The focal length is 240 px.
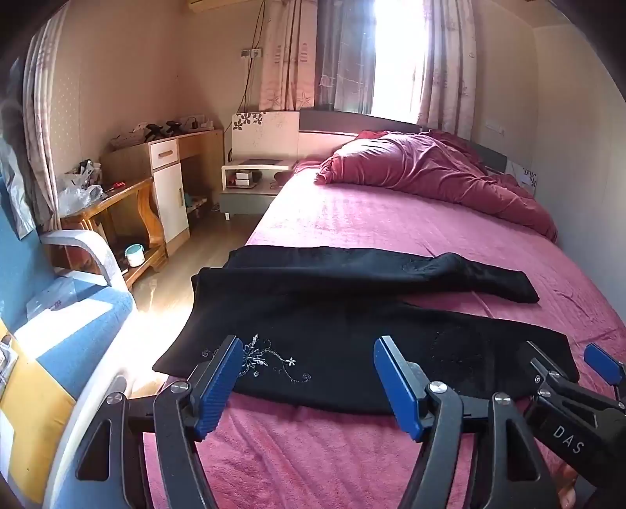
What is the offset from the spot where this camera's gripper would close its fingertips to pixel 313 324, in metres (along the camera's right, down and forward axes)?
(0.010, 0.041, 0.222)

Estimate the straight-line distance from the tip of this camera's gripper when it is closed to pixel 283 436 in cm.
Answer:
17.7

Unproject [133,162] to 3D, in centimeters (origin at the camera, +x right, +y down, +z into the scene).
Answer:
(-97.2, -62.3, 97.6)

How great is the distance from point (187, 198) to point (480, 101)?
259.7 cm

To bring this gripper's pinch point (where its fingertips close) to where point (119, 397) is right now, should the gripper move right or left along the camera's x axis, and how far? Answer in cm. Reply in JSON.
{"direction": "left", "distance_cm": 7.1}

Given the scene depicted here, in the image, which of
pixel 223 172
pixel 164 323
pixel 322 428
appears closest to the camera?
pixel 322 428

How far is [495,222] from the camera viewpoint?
889mm

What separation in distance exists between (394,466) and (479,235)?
0.838 metres

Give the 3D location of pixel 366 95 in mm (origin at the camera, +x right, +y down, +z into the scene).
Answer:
(452, -1355, 1423)

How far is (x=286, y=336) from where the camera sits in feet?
1.100

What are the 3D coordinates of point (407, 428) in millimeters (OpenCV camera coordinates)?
(35, 54, 66)

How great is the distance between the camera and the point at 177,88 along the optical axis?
144.0cm

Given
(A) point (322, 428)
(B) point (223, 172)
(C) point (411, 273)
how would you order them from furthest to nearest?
(B) point (223, 172) > (C) point (411, 273) > (A) point (322, 428)

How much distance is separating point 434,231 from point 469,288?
321mm

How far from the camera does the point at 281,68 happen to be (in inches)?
50.60

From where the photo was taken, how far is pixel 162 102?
134.0cm

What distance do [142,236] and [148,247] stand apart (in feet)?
0.304

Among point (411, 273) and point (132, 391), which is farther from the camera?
point (132, 391)

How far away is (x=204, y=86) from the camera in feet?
4.778

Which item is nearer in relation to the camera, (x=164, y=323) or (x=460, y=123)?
(x=164, y=323)

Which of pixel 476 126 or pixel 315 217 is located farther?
pixel 476 126

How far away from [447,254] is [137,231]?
147.6 centimetres

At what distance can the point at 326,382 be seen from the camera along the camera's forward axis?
0.276 meters

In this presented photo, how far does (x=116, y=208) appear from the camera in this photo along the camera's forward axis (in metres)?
1.056

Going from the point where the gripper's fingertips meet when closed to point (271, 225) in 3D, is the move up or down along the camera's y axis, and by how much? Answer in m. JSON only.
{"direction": "up", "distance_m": 0.170}

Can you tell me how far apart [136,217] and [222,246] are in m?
0.585

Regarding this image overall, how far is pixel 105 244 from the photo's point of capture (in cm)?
54.8
